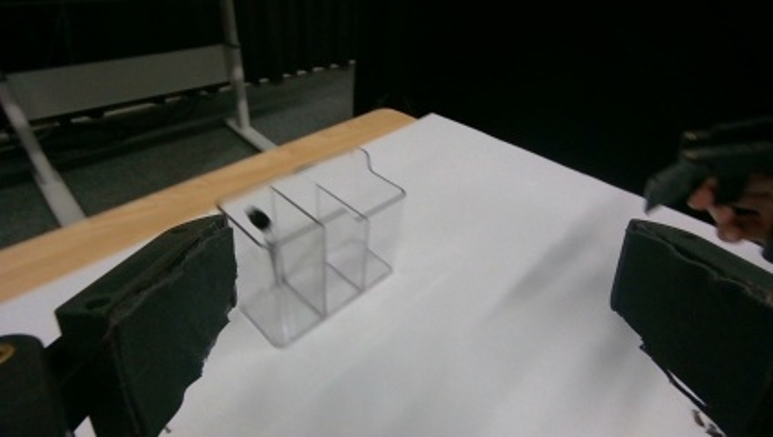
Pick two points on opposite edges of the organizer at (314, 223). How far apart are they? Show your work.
Actual size ≈ 10.8 cm
Edge pixels: (293, 174), (342, 304)
Size in pixels = √((342 − 293)² + (304 − 174)²) = 139 px
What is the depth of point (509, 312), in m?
0.337
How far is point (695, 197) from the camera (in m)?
0.288
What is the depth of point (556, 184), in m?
0.512
